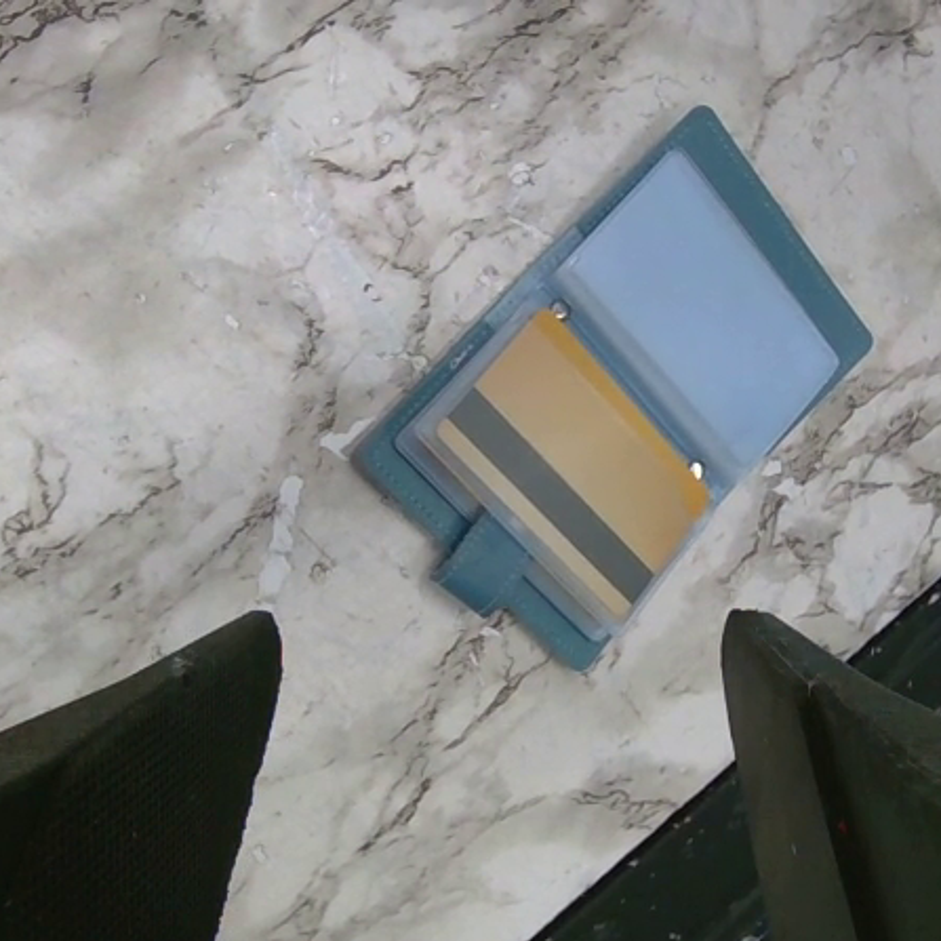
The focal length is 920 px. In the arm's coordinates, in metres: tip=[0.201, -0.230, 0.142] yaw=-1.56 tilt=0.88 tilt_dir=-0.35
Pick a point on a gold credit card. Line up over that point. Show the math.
Gold credit card: at (552, 443)
Spot straight below the gripper: (339, 552)
Offset right in the picture ≈ 0.061 m
Offset up in the picture ≈ 0.031 m
Picture right, in the arm's axes = (cos(yaw), sin(yaw)) = (cos(-1.56), sin(-1.56)) = (0.011, -1.000)
Picture up, in the arm's axes = (-sin(yaw), cos(yaw)) = (1.000, 0.011)
Move = offset right × picture right + offset up × picture up = 0.061 × (0.011, -1.000) + 0.031 × (1.000, 0.011) = (0.032, -0.061) m
Target = tip + move = (0.201, -0.230) + (0.032, -0.061) = (0.233, -0.291) m
Distance to move = √(0.032² + (-0.061)²) = 0.069 m
Lined up before the move (within 0.02 m)? 0.069 ≥ 0.02, so no
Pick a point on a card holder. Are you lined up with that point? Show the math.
Card holder: at (670, 337)
Spot straight below the gripper: (339, 552)
Offset right in the picture ≈ 0.105 m
Offset up in the picture ≈ 0.066 m
Picture right, in the arm's axes = (cos(yaw), sin(yaw)) = (cos(-1.56), sin(-1.56)) = (0.011, -1.000)
Picture up, in the arm's axes = (-sin(yaw), cos(yaw)) = (1.000, 0.011)
Move = offset right × picture right + offset up × picture up = 0.105 × (0.011, -1.000) + 0.066 × (1.000, 0.011) = (0.067, -0.104) m
Target = tip + move = (0.201, -0.230) + (0.067, -0.104) = (0.268, -0.334) m
Distance to move = √(0.067² + (-0.104)²) = 0.124 m
Lined up (within 0.02 m)? 0.124 ≥ 0.02, so no
